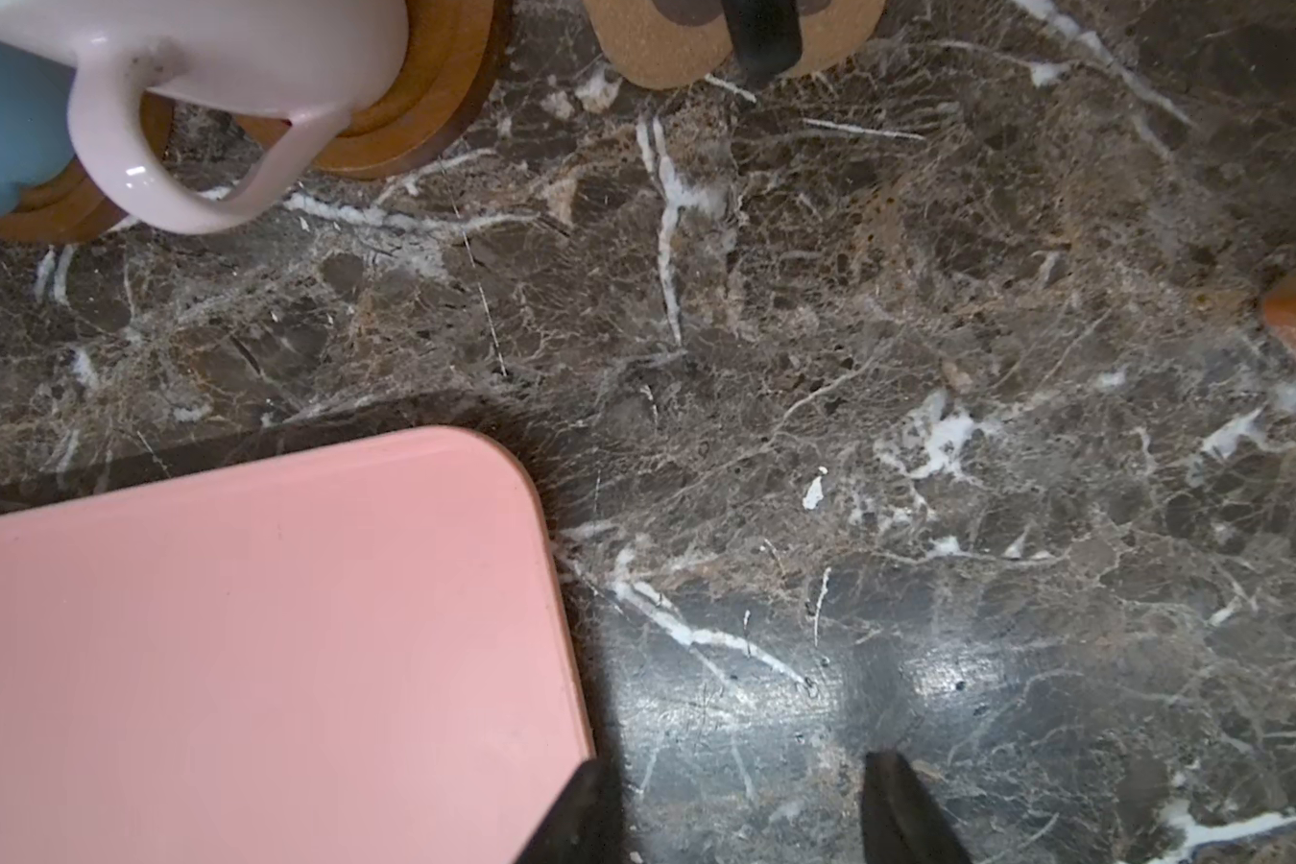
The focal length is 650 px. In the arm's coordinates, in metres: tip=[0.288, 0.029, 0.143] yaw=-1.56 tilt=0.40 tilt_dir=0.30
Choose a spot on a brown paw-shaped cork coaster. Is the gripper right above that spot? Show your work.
Brown paw-shaped cork coaster: pixel (657, 27)
Spot straight below the gripper: (781, 542)
Gap right in the image ≈ -0.040 m
Gap up in the image ≈ 0.160 m
Image right, in the arm's axes = (cos(yaw), sin(yaw)) = (cos(-1.56), sin(-1.56)) = (0.011, -1.000)
Image up, in the arm's axes = (-sin(yaw), cos(yaw)) = (1.000, 0.011)
Move = gap right × image right + gap up × image up = -0.040 × (0.011, -1.000) + 0.160 × (1.000, 0.011) = (0.160, 0.042) m
New position = tip + move = (0.288, 0.029) + (0.160, 0.042) = (0.448, 0.071) m
Distance to move = √(0.160² + 0.042²) = 0.165 m
Lined up (within 0.02 m)? 0.165 ≥ 0.02, so no
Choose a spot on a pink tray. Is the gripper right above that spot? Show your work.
Pink tray: pixel (208, 731)
Spot straight below the gripper: (781, 542)
Gap right in the image ≈ -0.227 m
Gap up in the image ≈ -0.077 m
Image right, in the arm's axes = (cos(yaw), sin(yaw)) = (cos(-1.56), sin(-1.56)) = (0.011, -1.000)
Image up, in the arm's axes = (-sin(yaw), cos(yaw)) = (1.000, 0.011)
Move = gap right × image right + gap up × image up = -0.227 × (0.011, -1.000) + (-0.077) × (1.000, 0.011) = (-0.079, 0.226) m
New position = tip + move = (0.288, 0.029) + (-0.079, 0.226) = (0.209, 0.255) m
Distance to move = √((-0.079)² + 0.226²) = 0.239 m
Lined up (within 0.02 m)? 0.239 ≥ 0.02, so no
